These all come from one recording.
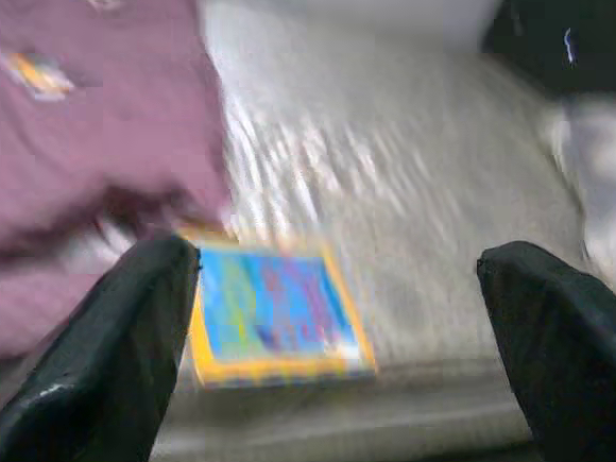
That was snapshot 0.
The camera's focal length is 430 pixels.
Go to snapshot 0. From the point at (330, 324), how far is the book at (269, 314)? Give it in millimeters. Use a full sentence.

A string stretched from the point at (330, 324) to the book at (269, 314) would measure 68 mm.

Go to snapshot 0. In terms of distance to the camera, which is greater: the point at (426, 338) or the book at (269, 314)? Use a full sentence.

Between the point at (426, 338) and the book at (269, 314), the one lying at greater depth is the point at (426, 338).

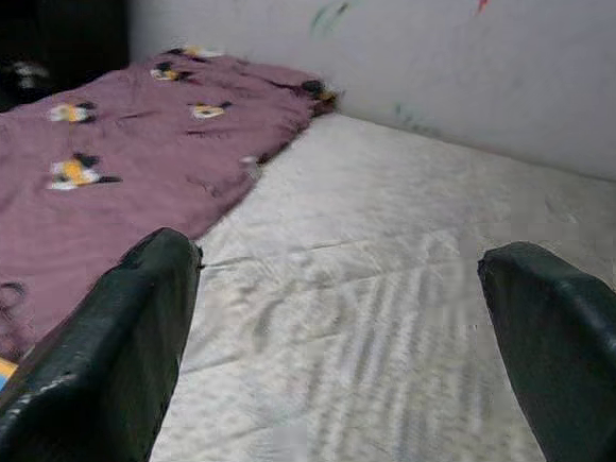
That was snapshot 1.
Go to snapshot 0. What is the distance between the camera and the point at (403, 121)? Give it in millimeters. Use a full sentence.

The distance between the camera and the point at (403, 121) comes out to 973 mm.

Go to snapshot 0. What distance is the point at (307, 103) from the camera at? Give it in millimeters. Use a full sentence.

The z-distance from the camera to the point at (307, 103) is 912 mm.

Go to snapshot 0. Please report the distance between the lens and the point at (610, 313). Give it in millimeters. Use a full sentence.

The estimated depth of the point at (610, 313) from the camera is 67 mm.

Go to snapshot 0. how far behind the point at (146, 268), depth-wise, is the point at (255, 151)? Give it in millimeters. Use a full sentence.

How much farther the point at (255, 151) is than the point at (146, 268) from the camera: 633 mm.

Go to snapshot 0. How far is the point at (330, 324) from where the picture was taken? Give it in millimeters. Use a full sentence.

The camera sees the point at (330, 324) at a depth of 453 mm.

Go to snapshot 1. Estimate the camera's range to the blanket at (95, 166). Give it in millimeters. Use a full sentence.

Along the camera's viewing axis, the blanket at (95, 166) is 841 mm out.

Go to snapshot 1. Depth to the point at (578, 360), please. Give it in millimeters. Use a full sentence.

The distance from the camera to the point at (578, 360) is 67 mm.

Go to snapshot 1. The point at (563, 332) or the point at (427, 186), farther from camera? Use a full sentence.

Given the point at (563, 332) and the point at (427, 186), the farther one from the lens is the point at (427, 186).

